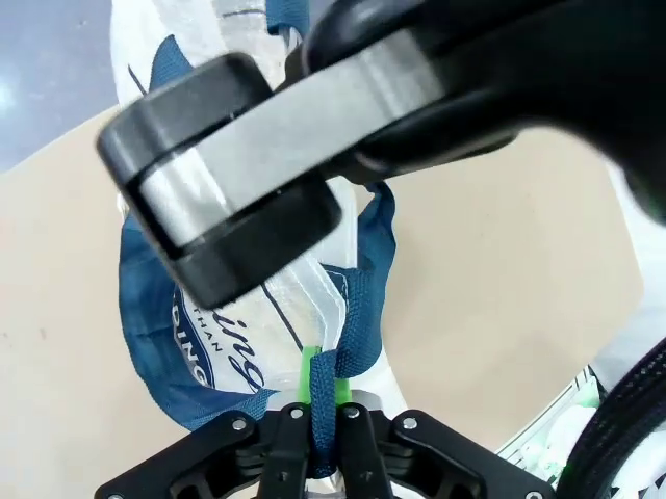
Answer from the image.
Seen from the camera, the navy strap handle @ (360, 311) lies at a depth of 13.3 cm.
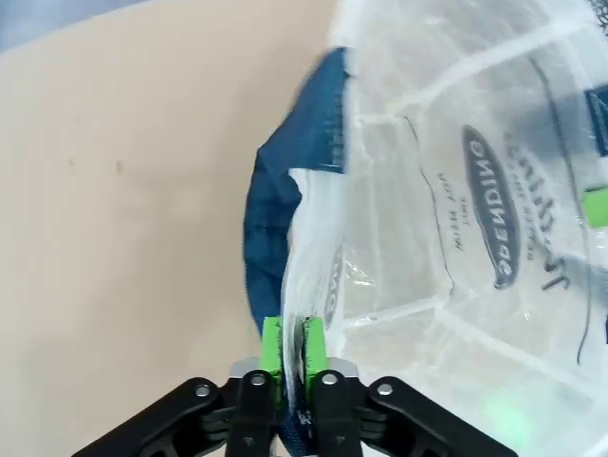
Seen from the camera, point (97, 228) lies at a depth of 35.0 cm.
